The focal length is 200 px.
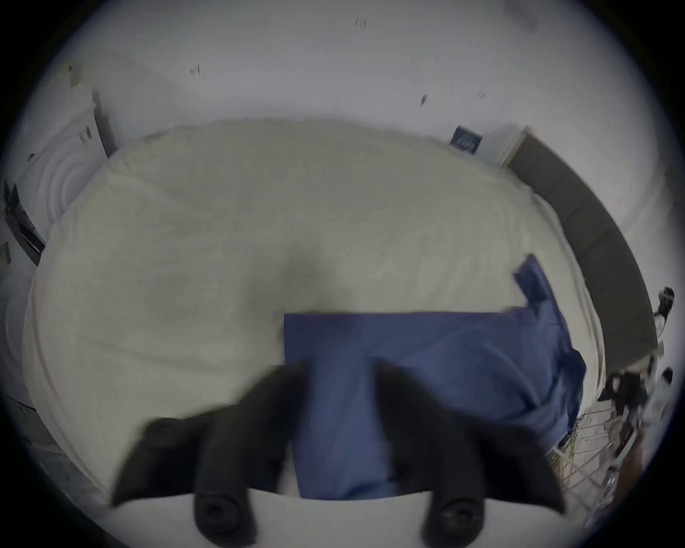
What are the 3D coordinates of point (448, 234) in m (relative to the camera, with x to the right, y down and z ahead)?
(0.202, -0.077, 0.347)

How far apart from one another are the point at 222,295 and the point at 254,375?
0.104m

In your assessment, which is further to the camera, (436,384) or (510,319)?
(510,319)

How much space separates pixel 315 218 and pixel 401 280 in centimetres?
16.2

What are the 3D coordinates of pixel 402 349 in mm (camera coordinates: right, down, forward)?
(69, 86, 217)

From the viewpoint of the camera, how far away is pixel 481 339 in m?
0.243

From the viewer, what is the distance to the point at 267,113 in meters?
0.625

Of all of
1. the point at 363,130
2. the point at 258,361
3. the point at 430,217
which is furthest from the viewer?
the point at 363,130

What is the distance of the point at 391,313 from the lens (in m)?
0.246

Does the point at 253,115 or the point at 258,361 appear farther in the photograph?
the point at 253,115

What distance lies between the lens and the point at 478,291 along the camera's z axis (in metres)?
0.293

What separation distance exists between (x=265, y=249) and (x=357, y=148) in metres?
0.397

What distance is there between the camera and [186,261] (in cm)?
23.1

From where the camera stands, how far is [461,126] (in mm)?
703

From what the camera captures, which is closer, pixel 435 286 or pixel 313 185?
pixel 435 286

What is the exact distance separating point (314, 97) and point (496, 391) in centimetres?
102.5

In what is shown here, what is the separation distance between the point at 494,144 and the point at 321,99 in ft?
3.065

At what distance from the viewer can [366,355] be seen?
21.1 centimetres

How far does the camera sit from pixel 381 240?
1.007 feet

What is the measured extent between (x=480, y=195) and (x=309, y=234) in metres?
0.510

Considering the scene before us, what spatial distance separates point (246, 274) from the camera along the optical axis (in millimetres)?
240

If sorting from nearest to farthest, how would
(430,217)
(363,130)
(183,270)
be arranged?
1. (183,270)
2. (430,217)
3. (363,130)

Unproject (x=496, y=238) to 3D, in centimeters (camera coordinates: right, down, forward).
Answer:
(35.7, -8.6, 38.0)
